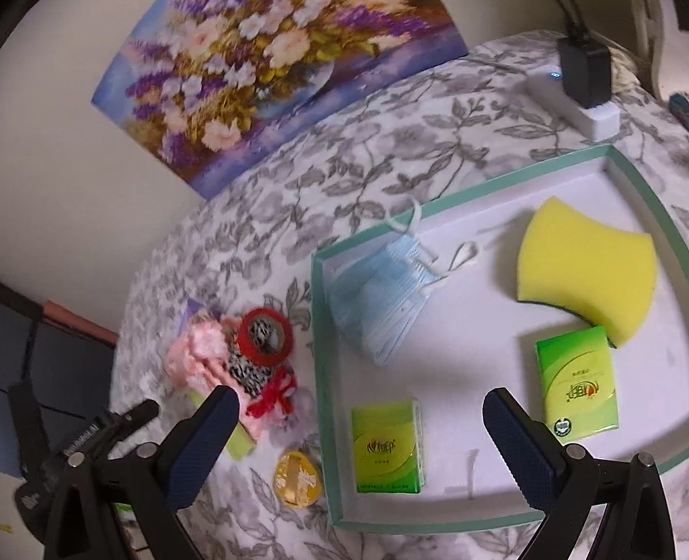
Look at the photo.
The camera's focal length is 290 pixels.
the gold round lid at (298, 479) → the surface at (413, 356) length ... 13.8 cm
the blue mask at (381, 299) → the tray at (324, 347) length ... 6.3 cm
the yellow sponge at (587, 271) → the surface at (189, 102) length ... 58.6 cm
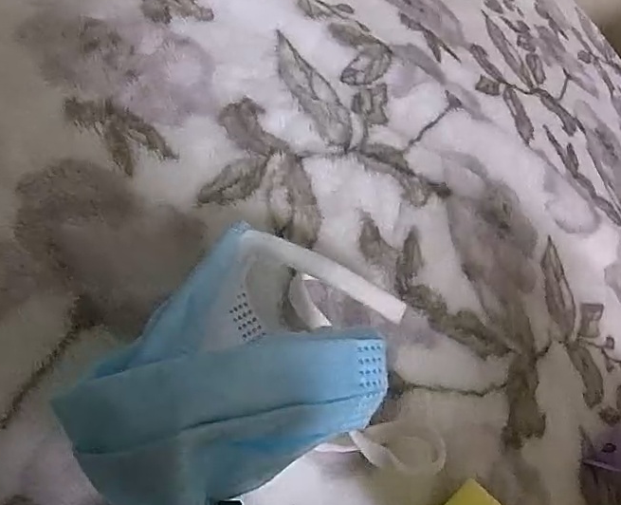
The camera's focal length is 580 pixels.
the surface at (127, 168) → the blue face mask at (231, 398) length ... 9.5 cm
the surface at (596, 244) → the surface at (94, 54) length ... 25.5 cm
the surface at (291, 175) → the surface at (355, 489) length ... 10.5 cm
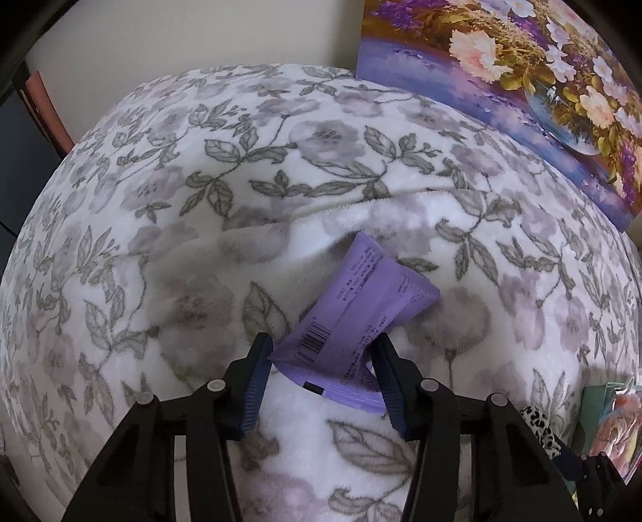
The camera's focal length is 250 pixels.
the floral blanket at (280, 169) → the buckled purple packet at (353, 317) length ... 13.2 cm
the surface at (418, 238) → the surface at (494, 371) length ... 10.7 cm
the surface at (331, 384) → the surface at (441, 109) length ... 32.4 cm
